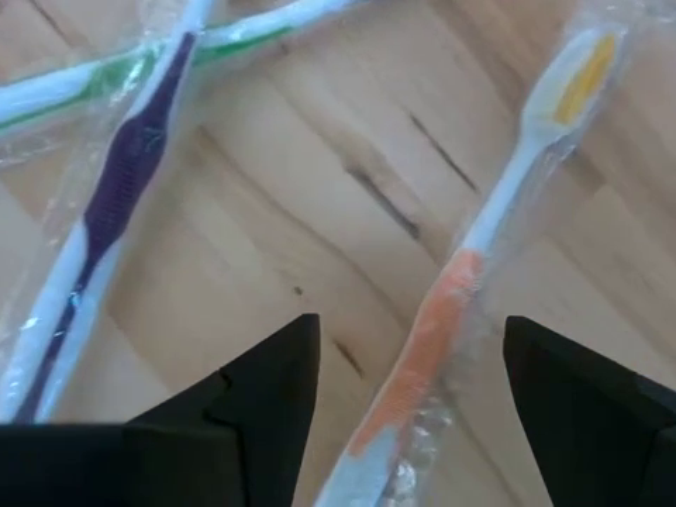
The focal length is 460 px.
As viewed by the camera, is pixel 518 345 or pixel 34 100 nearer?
pixel 518 345

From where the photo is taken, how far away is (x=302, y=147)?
126 millimetres

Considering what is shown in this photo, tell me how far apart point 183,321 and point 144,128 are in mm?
54

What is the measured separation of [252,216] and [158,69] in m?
0.048

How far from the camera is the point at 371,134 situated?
12.4 centimetres

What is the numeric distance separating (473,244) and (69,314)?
0.109 meters

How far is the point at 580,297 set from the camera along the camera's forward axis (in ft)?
0.384

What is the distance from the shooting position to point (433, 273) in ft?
0.397

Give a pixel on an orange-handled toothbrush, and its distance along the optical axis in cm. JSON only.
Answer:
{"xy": [510, 199], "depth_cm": 12.0}

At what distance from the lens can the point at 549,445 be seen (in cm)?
8.1

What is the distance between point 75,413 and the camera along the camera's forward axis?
12.8 cm

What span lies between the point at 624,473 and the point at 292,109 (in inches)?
4.33

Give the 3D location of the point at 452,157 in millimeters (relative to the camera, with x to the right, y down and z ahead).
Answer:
(31, -26, 122)

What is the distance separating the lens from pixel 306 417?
93mm

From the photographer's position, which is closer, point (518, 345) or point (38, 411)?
point (518, 345)

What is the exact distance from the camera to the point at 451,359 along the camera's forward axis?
0.119 m

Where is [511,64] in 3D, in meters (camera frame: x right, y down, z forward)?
(0.048, -0.052, 0.122)
